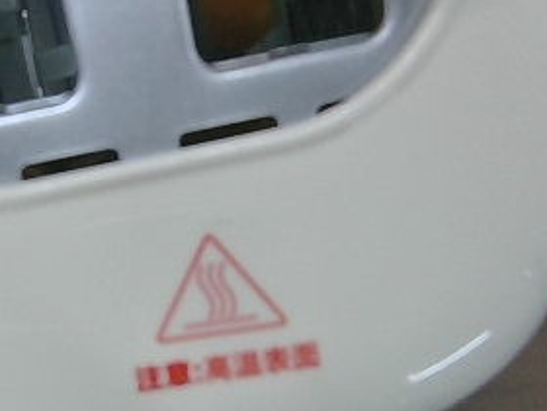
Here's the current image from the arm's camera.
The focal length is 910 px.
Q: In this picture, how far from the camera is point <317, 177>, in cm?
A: 12.3 centimeters
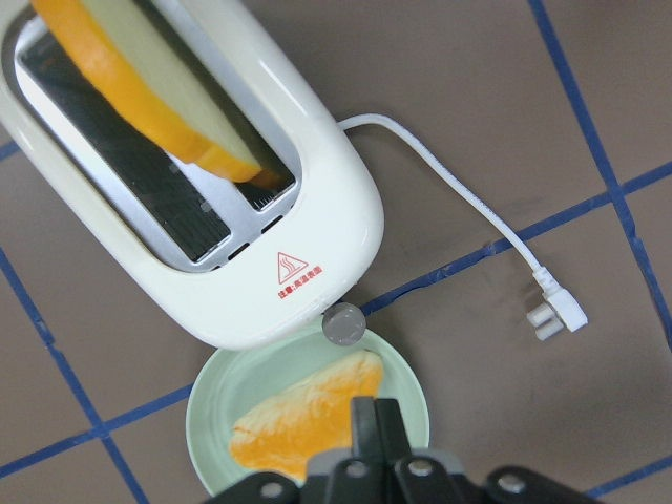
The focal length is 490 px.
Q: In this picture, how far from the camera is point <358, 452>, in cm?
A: 12.4 centimeters
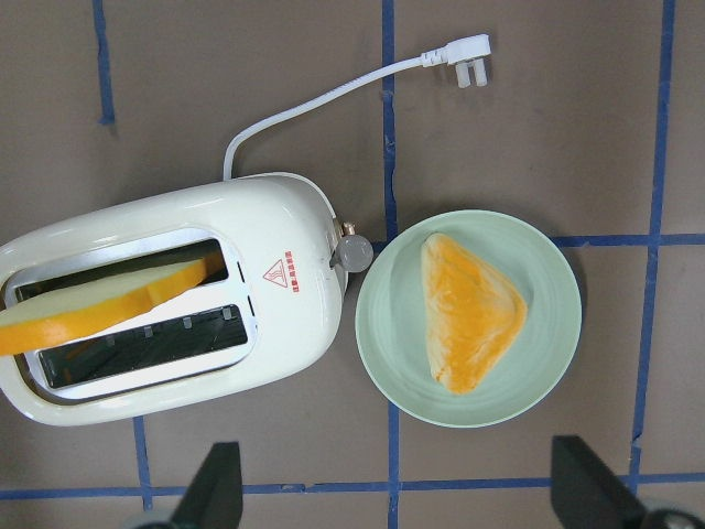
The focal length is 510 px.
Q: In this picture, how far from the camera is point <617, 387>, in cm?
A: 48.9 centimeters
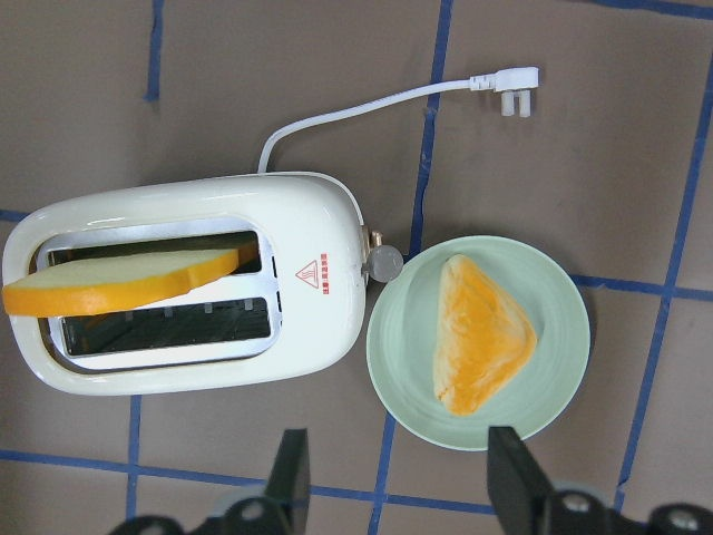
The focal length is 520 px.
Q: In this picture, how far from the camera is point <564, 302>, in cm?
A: 46.5 centimeters
